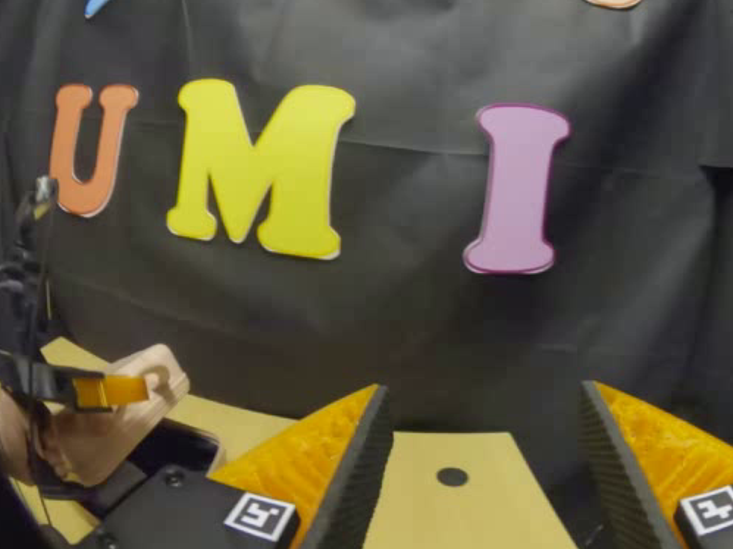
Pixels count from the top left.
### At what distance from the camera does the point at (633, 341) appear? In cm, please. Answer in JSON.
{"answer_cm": 83.8}

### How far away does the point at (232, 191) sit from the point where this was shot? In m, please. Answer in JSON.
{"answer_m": 0.821}

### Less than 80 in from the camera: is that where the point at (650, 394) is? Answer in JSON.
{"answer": true}

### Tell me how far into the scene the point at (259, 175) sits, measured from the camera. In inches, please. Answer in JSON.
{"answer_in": 31.8}

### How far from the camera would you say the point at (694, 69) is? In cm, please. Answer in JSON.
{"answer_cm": 75.3}

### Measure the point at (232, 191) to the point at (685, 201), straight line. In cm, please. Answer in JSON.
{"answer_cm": 87.2}

